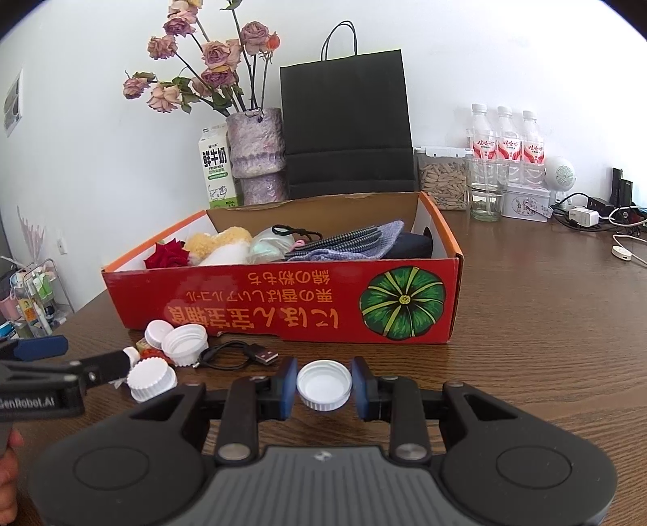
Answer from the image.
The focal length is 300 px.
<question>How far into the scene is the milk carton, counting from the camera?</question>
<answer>Approx. 65.2 cm</answer>
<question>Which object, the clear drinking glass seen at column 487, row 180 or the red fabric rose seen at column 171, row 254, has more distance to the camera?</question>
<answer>The clear drinking glass</answer>
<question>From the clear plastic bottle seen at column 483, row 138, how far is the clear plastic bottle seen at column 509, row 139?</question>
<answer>Approx. 6.3 cm</answer>
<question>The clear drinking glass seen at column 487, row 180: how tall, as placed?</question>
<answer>Approx. 9.6 cm</answer>
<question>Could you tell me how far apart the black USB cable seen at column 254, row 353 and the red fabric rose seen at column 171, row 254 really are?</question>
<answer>Approx. 17.0 cm</answer>
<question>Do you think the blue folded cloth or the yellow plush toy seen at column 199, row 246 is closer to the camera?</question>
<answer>The blue folded cloth</answer>
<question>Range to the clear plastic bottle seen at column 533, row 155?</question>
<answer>Approx. 47.6 cm</answer>
